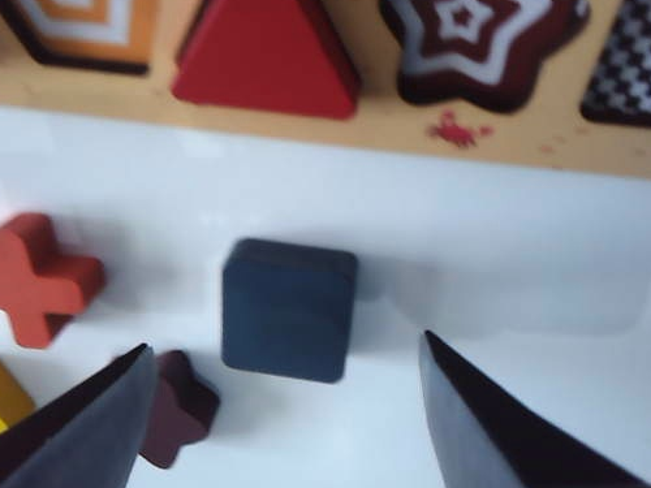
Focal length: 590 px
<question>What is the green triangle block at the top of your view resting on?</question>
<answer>The triangle is red, not green; it's on the wooden board.</answer>
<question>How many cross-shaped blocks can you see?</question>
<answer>One.</answer>
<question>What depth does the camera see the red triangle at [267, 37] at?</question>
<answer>4.1 in</answer>
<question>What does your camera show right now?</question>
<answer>Your gripper is over a white surface with a dark square block between its fingers, other coloured blocks to the left, and a wooden shape-sorting board along the top.</answer>
